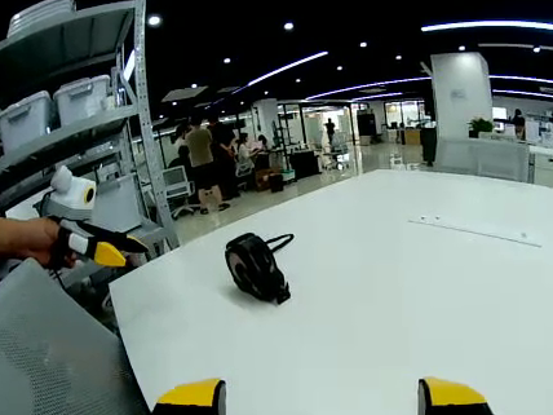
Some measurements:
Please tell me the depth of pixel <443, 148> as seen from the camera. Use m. 1.036 meters
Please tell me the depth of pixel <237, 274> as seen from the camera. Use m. 0.396 meters
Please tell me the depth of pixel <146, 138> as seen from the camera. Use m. 1.012 meters
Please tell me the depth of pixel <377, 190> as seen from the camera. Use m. 0.839 meters
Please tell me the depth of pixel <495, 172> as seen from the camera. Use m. 0.823 meters
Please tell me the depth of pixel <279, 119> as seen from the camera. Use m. 5.575 meters
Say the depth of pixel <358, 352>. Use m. 0.235 meters
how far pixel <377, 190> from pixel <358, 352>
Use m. 0.683 meters
